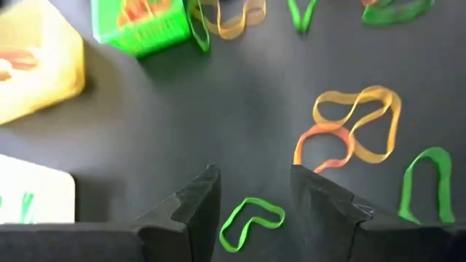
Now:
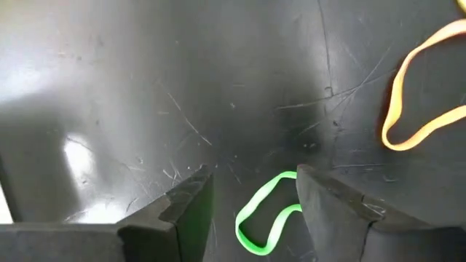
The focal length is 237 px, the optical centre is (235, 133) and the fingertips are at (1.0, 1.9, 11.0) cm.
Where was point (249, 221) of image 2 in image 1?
[227, 230]
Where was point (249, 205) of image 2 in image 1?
[229, 219]
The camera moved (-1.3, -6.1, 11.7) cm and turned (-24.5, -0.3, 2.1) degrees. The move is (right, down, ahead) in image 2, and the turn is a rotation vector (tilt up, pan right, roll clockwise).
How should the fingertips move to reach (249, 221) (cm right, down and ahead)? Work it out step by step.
Match in image 1: (227, 230)
Lens distortion: small
With the camera's turn undone = (227, 230) rotated by (24.5, 0.3, -2.1) degrees = (230, 124)
Parallax in y = 124 - 221 = -97 px
Pixels from centre = 124 - 133 = -9 px
Depth = (focal length * move down - pixels from centre * move ahead) / parallax = (237 * (-6.1) - (-9) * 11.7) / (-97) = (-1445.7 - (-105.3)) / (-97) = -1340.4 / (-97) = 13.8 cm
Right of the camera = (x - centre x) * depth / focal length = (249 - 235) * 13.8 / 237 = 0.8 cm
Down from the camera = (y - centre y) * depth / focal length = (221 - 133) * 13.8 / 237 = 5.1 cm
From the fingertips = (right, down, depth) - fingertips = (0.8, 5.1, 13.8) - (1.0, 1.9, 11.0) = (-0.2, 3.2, 2.8) cm
Between the fingers? no
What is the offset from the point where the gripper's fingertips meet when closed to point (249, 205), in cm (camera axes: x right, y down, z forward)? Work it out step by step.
Match in image 1: (229, 219)
Lens distortion: small
With the camera's turn undone = (229, 219) rotated by (24.5, 0.3, -2.1) degrees = (232, 114)
Parallax in y = 114 - 205 = -91 px
Pixels from centre = 114 - 133 = -19 px
Depth = (focal length * move down - pixels from centre * move ahead) / parallax = (237 * (-6.1) - (-19) * 11.7) / (-91) = (-1445.7 - (-222.3)) / (-91) = -1223.4 / (-91) = 13.4 cm
Right of the camera = (x - centre x) * depth / focal length = (249 - 235) * 13.4 / 237 = 0.8 cm
Down from the camera = (y - centre y) * depth / focal length = (205 - 133) * 13.4 / 237 = 4.1 cm
From the fingertips = (right, down, depth) - fingertips = (0.8, 4.1, 13.4) - (1.0, 1.9, 11.0) = (-0.2, 2.2, 2.4) cm
Between the fingers? no
